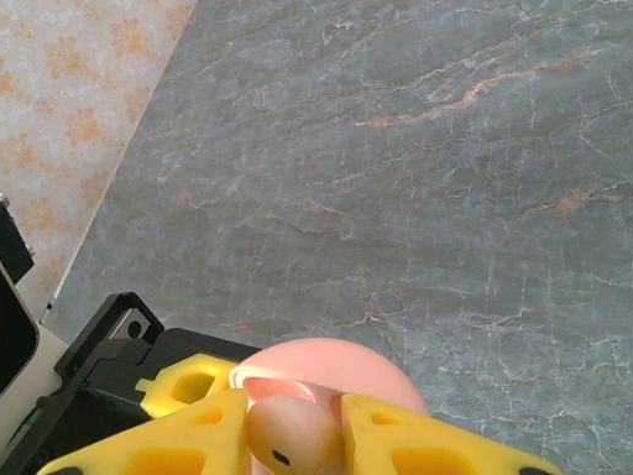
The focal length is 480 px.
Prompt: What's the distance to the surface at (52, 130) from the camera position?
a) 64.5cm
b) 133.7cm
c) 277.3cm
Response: a

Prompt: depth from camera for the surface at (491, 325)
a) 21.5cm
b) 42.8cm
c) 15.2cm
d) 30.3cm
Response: d

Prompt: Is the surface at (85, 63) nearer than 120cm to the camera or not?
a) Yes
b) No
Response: a

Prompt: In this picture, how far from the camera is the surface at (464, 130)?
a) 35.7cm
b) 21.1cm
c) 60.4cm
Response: a

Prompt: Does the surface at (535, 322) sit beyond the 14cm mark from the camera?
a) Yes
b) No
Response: a

